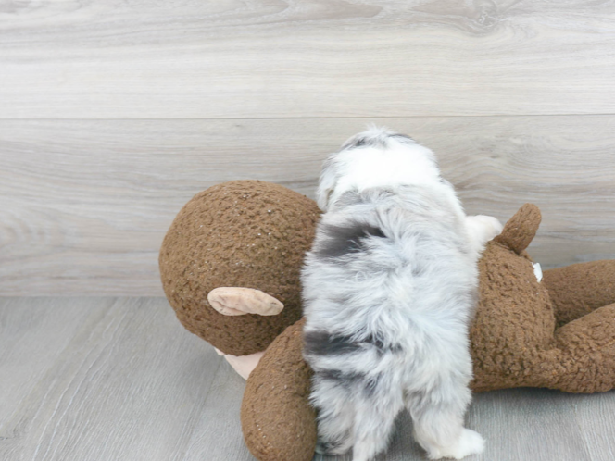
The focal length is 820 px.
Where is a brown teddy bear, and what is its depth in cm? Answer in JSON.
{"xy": [507, 329], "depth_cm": 73.0}
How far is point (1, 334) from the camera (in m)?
0.909
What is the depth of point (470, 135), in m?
0.890
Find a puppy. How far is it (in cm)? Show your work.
Location: (391, 299)
Edge pixels: (385, 130), (385, 446)
Size in pixels = 446 - 130 = 316 px
Physical size: about 25.5 cm
Distance = focal length * physical size / size in pixels = 820 * 25.5 / 316 = 66.2 cm
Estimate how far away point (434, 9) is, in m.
0.854
